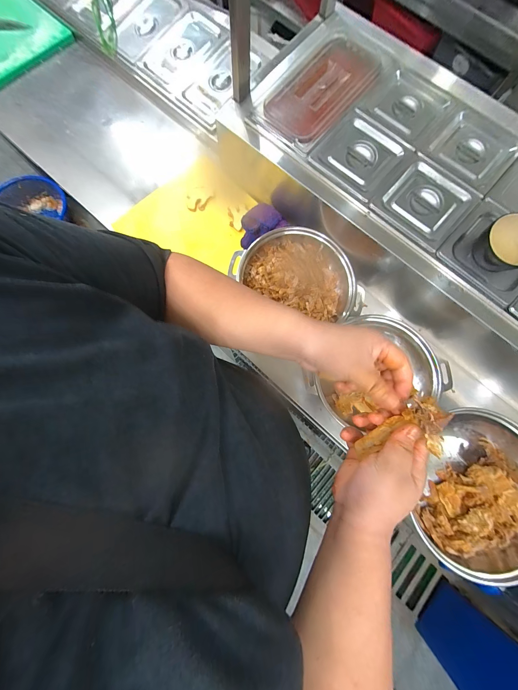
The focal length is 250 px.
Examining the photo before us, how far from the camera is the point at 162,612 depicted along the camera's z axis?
13.1cm

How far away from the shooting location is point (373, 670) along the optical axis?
0.685 ft

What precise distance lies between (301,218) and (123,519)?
0.75 m

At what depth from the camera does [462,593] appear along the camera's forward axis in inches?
48.46

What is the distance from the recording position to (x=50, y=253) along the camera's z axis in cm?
18.4

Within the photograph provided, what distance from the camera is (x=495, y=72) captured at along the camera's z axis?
1.17 metres

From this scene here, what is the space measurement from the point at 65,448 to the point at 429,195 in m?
0.75

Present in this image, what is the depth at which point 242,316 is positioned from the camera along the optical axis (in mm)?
314

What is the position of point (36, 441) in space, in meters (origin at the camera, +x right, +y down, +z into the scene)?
(-0.117, 0.051, 0.131)

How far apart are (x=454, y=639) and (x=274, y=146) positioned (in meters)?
2.16

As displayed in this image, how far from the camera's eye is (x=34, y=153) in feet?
2.54

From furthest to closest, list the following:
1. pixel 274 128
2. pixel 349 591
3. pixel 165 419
pixel 274 128 > pixel 349 591 > pixel 165 419

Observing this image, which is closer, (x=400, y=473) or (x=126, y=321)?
(x=126, y=321)

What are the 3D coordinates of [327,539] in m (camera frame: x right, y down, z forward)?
(0.076, 0.215, 0.274)

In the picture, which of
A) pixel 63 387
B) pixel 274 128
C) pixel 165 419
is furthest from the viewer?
pixel 274 128

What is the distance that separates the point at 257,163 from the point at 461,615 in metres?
2.16

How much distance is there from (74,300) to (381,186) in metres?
0.64

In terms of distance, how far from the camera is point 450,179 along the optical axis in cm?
55.9

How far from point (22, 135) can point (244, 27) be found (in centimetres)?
81.6

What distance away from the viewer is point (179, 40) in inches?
32.07

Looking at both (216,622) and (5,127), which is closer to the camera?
(216,622)

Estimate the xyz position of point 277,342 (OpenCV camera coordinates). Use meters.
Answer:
(0.022, -0.004, 0.306)
